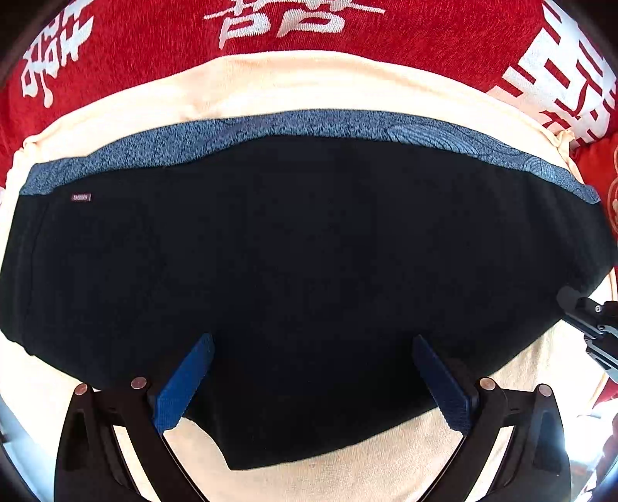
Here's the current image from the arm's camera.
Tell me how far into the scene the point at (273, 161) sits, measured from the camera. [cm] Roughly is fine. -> 14
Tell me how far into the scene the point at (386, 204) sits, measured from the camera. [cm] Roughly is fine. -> 14
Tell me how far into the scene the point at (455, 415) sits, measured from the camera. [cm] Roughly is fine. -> 6
